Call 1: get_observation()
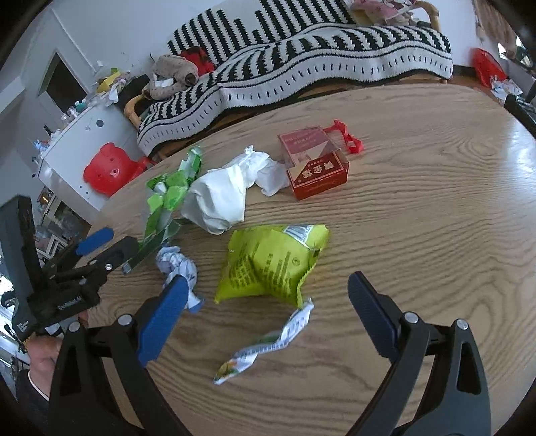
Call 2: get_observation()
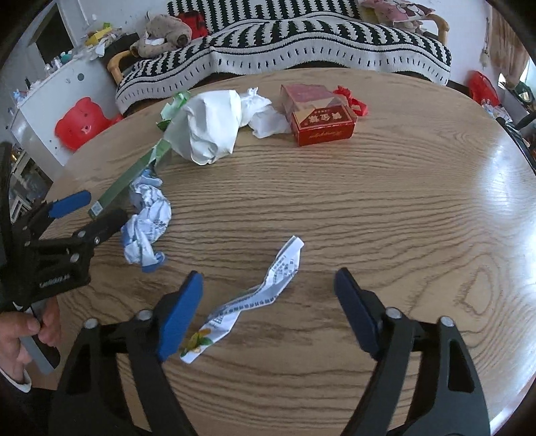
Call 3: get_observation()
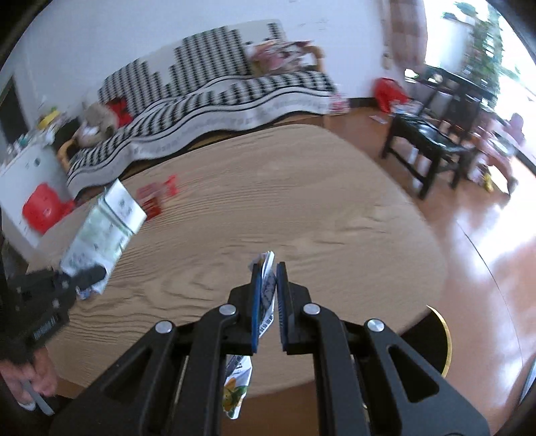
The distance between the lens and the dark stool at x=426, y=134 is 0.760 metres.
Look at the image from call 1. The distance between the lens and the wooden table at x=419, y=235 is 0.140 metres.
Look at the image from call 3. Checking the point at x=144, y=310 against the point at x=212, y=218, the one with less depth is the point at x=144, y=310.
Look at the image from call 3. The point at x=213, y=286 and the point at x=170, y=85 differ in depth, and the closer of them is the point at x=213, y=286.
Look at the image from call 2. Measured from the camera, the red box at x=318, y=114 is 0.170 metres away.
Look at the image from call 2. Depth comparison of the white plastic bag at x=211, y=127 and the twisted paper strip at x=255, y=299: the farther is the white plastic bag.
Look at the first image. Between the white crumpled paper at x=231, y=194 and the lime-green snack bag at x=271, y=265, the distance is 0.084 metres.
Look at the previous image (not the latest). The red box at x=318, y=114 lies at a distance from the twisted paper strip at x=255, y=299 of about 0.165 metres.
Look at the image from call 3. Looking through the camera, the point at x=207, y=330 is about 0.063 metres away.
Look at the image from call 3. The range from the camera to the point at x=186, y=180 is 0.412 metres.
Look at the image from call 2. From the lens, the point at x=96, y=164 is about 0.283 metres away.
